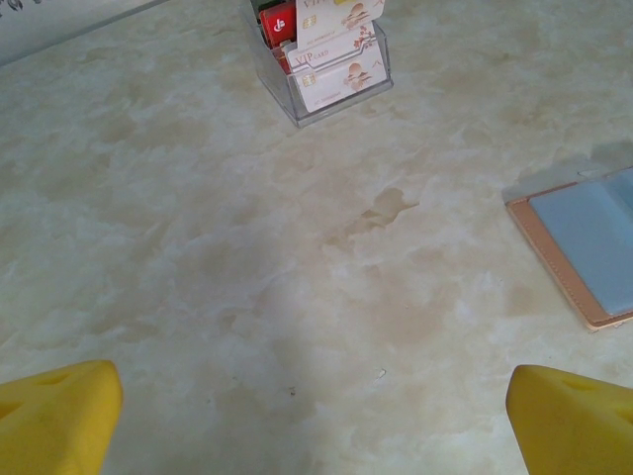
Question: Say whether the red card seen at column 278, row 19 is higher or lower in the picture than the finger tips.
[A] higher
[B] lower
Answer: A

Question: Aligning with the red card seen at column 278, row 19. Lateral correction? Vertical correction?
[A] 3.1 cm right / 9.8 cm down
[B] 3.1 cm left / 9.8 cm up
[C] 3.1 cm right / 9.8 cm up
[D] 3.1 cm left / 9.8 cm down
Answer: B

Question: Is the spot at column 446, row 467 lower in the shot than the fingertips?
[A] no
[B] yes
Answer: B

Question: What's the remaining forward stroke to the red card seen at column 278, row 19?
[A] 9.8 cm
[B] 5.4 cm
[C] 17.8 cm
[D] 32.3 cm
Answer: D

